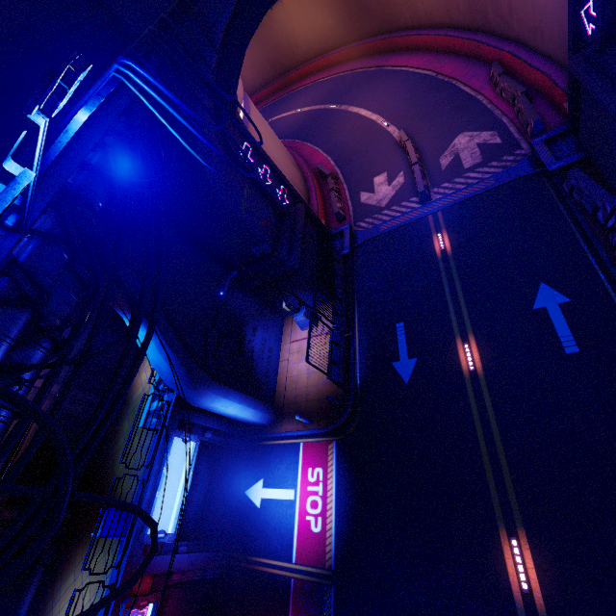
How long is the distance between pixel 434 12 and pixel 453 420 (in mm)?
28392

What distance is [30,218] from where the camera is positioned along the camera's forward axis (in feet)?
16.5

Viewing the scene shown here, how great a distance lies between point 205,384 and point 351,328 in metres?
7.40

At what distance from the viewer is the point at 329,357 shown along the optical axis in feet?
46.5

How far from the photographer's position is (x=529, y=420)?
9.95 meters

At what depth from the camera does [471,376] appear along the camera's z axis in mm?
11562

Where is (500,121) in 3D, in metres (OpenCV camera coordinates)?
(10.62, -10.25, 16.95)

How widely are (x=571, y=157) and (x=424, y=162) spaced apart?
753cm

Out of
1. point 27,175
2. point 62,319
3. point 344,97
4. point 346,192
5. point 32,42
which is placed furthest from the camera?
point 344,97

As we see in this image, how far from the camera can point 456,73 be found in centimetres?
2128

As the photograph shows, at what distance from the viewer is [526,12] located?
1523cm

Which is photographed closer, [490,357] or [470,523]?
[470,523]

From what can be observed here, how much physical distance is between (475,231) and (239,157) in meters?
11.5

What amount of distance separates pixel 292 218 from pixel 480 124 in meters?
12.3

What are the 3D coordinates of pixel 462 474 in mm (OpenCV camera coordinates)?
(5149, 5534, 10266)

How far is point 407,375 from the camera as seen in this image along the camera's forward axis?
12977 millimetres

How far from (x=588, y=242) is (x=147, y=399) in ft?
59.7

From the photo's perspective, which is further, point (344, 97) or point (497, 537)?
point (344, 97)

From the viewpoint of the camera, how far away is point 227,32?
10.1 meters

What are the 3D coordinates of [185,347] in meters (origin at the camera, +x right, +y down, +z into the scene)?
(-5.03, 1.64, 12.62)

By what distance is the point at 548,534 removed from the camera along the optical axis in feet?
27.9

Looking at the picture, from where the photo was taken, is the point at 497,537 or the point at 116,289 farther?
the point at 116,289

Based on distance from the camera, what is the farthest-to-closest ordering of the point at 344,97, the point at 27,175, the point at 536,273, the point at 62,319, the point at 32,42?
the point at 344,97
the point at 536,273
the point at 32,42
the point at 62,319
the point at 27,175
